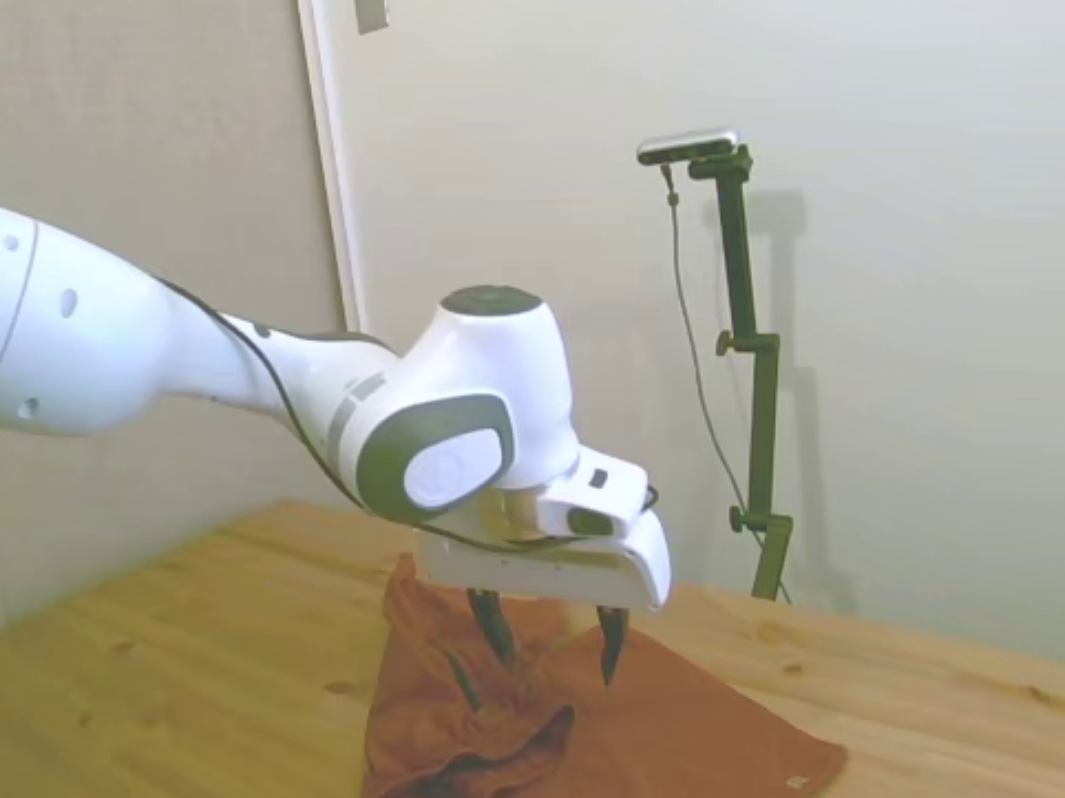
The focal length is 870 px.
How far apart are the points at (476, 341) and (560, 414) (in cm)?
8.3
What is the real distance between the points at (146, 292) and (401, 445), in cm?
17.8
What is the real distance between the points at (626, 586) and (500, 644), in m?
0.149
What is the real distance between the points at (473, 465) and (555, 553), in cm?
14.7
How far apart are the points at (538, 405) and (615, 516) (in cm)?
9.8
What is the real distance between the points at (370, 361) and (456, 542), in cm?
18.0
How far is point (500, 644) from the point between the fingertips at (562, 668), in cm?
5.7
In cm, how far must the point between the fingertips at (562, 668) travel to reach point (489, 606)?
8.8
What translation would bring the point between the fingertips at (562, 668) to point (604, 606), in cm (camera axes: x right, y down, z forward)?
2.1, -7.0, -7.1
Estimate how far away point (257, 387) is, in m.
0.613
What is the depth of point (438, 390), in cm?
55.9
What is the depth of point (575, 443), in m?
0.625
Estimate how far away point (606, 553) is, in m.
0.645
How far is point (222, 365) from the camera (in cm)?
59.0
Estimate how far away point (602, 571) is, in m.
0.652
